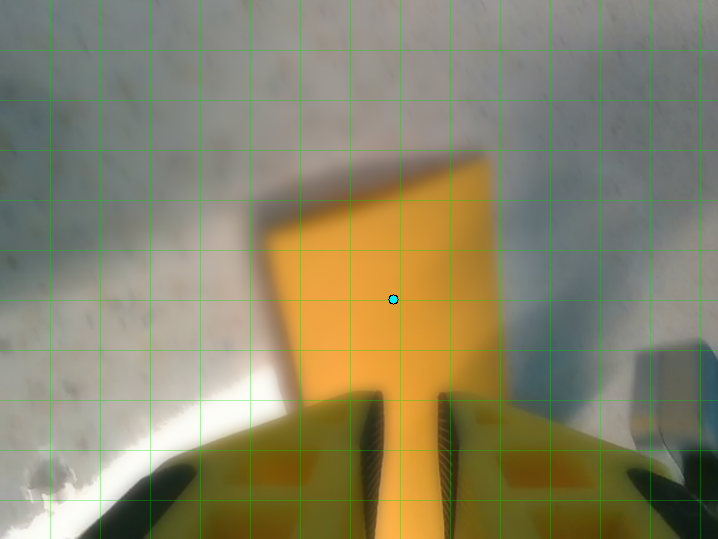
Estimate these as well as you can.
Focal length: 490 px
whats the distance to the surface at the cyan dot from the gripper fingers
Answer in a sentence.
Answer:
The surface at the cyan dot sits 7.5 centimetres from the gripper's fingertips.
